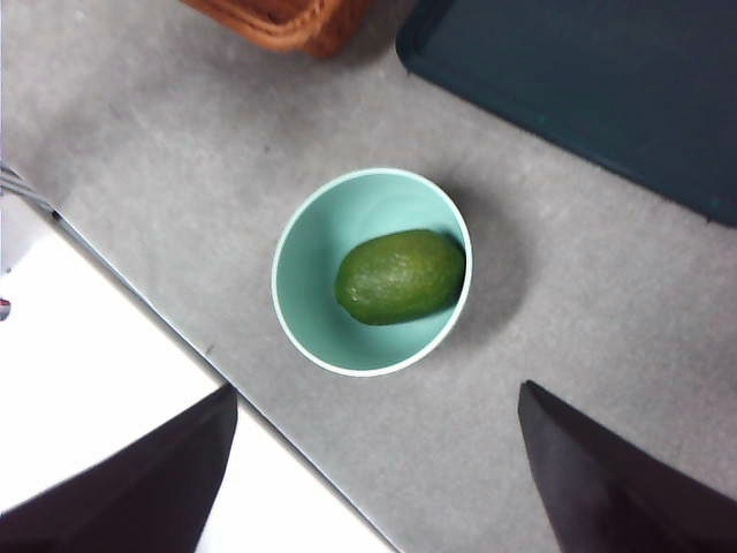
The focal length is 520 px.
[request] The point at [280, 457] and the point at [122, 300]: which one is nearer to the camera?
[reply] the point at [280, 457]
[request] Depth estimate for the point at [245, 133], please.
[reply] 413 mm
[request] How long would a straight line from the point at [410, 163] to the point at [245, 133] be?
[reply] 144 mm
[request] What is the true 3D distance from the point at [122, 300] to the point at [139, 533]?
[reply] 378 mm
